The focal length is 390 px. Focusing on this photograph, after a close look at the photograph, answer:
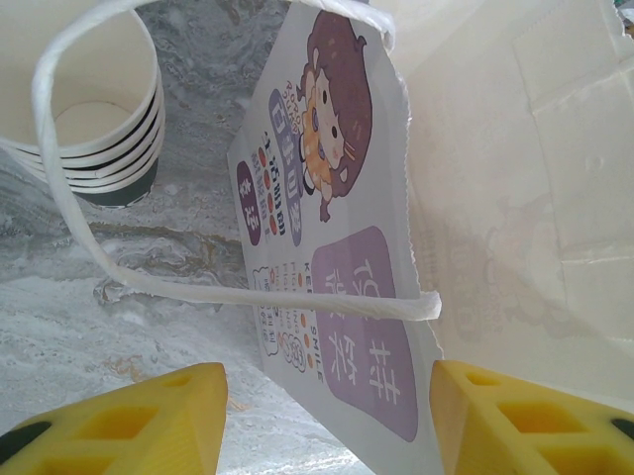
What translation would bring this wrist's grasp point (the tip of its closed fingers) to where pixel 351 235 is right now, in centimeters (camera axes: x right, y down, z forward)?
(0.9, -3.6, 4.0)

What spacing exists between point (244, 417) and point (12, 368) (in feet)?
0.597

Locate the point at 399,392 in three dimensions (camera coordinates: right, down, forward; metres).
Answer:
(0.023, 0.045, 0.112)

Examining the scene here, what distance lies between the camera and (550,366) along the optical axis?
19.4cm

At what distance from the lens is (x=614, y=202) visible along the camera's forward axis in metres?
0.168

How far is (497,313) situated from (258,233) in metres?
0.169

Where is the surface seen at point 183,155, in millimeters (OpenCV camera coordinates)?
(-127, -76, 356)

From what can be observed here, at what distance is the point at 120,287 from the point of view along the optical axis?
0.322 m

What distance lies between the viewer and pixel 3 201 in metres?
0.305

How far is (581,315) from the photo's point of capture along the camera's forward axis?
7.10 inches

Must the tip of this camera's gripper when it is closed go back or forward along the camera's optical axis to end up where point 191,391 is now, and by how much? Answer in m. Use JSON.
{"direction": "back", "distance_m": 0.018}

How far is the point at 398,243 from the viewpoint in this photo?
0.346 feet

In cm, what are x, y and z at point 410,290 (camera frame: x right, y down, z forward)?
(2.3, 1.4, 10.2)

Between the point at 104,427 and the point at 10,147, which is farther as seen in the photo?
the point at 10,147

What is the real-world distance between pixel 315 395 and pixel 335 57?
0.533 feet

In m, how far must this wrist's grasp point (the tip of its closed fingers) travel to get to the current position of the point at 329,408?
0.104

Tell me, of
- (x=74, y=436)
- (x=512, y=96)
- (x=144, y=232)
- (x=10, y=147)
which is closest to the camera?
(x=74, y=436)

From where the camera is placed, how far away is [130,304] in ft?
1.059

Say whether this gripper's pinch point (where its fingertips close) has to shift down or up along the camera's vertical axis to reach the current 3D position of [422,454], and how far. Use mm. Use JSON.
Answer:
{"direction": "down", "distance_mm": 27}

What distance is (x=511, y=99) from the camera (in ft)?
0.684

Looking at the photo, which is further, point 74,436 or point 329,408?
point 329,408

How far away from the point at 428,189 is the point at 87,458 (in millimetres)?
255

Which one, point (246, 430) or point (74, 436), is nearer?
point (74, 436)

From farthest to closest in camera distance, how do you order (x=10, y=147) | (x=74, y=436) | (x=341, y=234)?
(x=10, y=147) > (x=341, y=234) > (x=74, y=436)

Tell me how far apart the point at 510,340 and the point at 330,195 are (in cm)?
14.2

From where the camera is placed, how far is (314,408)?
0.696 ft

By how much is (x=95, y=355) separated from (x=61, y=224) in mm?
111
